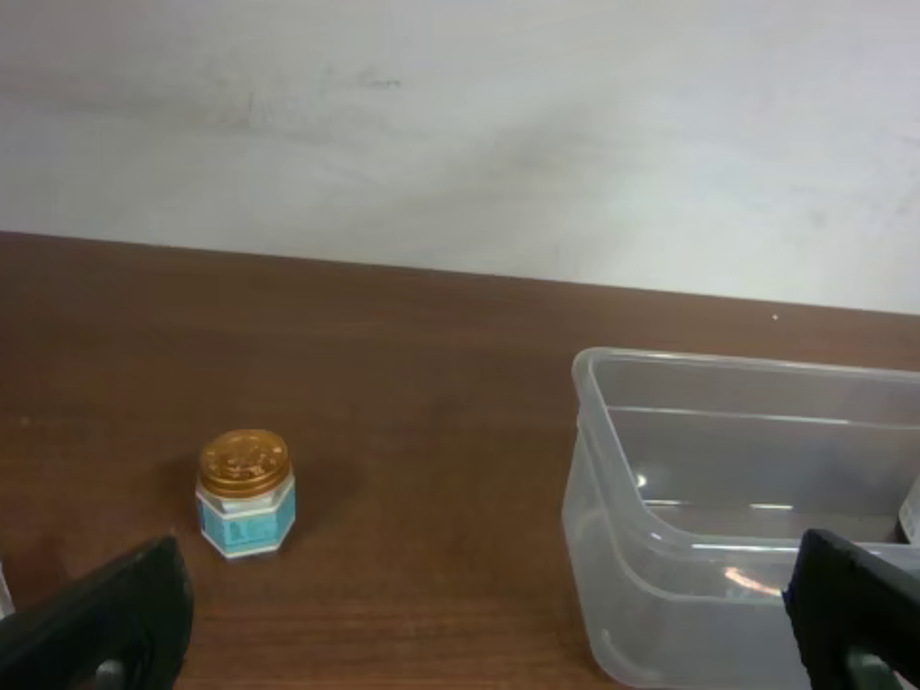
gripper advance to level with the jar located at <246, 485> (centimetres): 15
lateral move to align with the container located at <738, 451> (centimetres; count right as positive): 14
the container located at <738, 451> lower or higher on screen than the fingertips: higher
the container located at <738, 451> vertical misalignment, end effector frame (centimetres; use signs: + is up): -13
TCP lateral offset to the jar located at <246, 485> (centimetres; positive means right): -11
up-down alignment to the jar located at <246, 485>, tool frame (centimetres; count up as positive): -10
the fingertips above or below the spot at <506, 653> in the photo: above
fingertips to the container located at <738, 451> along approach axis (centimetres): 22
